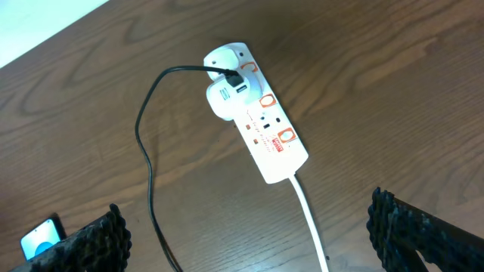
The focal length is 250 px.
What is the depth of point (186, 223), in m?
0.356
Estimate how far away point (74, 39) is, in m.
0.445
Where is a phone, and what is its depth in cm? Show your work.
Location: (46, 235)
Edge pixels: (22, 249), (61, 225)
Span in pixels = √((61 - 22)² + (249 - 225)²) = 46 px
True span ≈ 7.4 cm
Depth = focal length × true span / span in pixels = 250 × 7.4 / 46 = 40.2 cm
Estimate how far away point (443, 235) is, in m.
0.062
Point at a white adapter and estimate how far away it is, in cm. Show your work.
Location: (240, 97)
Edge pixels: (258, 167), (301, 142)
Span in pixels = √((301 - 258)² + (167 - 142)²) = 50 px
True span ≈ 6.4 cm
Depth = focal length × true span / span in pixels = 250 × 6.4 / 50 = 32.0 cm
